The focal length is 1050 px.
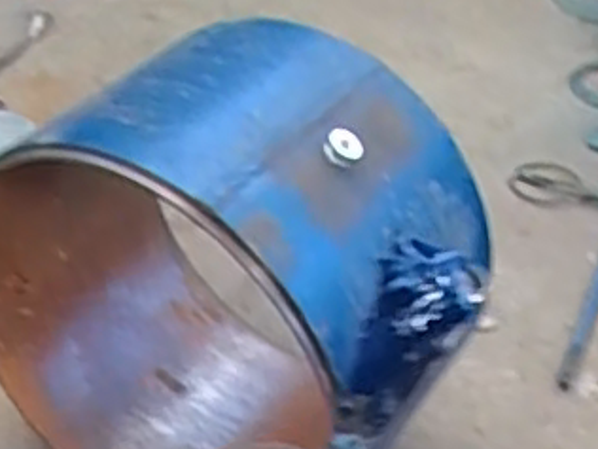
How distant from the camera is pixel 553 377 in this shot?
1.202m

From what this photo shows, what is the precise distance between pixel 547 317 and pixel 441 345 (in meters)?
0.801

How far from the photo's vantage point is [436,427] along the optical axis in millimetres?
1096

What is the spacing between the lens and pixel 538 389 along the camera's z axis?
119.1cm

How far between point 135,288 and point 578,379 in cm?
50.9

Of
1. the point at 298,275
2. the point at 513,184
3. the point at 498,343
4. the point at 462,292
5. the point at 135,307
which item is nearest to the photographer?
the point at 462,292

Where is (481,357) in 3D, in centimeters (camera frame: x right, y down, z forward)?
(20.9, 15.2, 121.5)

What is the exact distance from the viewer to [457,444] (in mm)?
1089

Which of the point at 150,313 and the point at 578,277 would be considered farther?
the point at 578,277

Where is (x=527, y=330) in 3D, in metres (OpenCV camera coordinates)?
(0.269, 0.125, 1.252)

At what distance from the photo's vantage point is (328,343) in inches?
29.76

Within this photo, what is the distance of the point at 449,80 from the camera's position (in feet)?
5.471

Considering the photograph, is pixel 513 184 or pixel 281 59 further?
pixel 513 184

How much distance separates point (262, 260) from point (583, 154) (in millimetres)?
946

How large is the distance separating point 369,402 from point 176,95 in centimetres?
42.3

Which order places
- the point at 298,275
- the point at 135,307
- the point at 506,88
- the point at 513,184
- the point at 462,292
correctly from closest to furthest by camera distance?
the point at 462,292 < the point at 298,275 < the point at 135,307 < the point at 513,184 < the point at 506,88

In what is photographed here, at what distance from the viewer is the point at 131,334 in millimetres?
1099

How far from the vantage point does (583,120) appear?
164.2 cm

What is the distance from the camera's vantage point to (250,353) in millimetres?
1153

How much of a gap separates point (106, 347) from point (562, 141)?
2.700ft

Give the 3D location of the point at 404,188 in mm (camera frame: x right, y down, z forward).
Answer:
(85, -29, 859)

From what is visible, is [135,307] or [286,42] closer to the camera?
[286,42]

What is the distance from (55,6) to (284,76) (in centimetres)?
102.8
